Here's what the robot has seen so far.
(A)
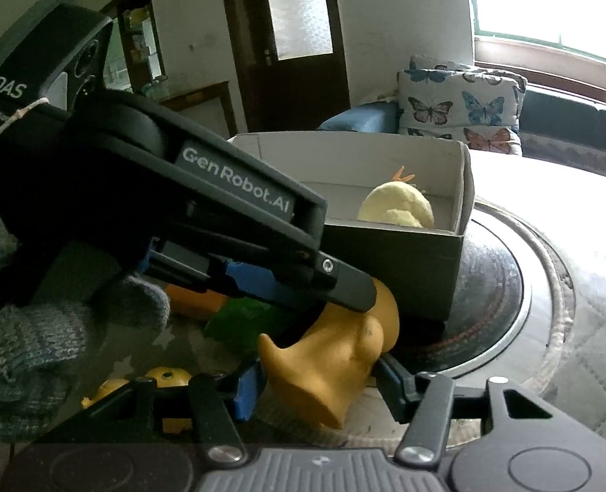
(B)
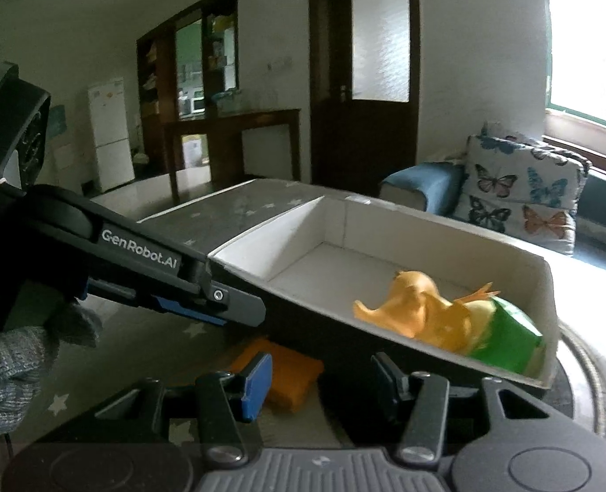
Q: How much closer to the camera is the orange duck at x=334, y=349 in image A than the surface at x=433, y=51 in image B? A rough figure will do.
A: 1512 mm
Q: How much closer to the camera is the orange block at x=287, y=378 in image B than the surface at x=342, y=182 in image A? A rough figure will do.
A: 166 mm
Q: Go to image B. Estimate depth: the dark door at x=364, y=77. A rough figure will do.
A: ~2319 mm
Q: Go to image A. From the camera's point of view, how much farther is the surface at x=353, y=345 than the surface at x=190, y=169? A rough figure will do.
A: ~47 mm
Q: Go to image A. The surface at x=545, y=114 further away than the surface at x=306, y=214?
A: yes
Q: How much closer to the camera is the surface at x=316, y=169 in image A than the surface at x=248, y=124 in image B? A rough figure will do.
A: 1810 mm
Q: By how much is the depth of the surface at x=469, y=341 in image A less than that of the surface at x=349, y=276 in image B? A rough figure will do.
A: 175 mm
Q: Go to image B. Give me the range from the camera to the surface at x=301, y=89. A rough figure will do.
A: ~2349 mm
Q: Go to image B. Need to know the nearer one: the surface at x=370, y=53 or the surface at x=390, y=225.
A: the surface at x=390, y=225
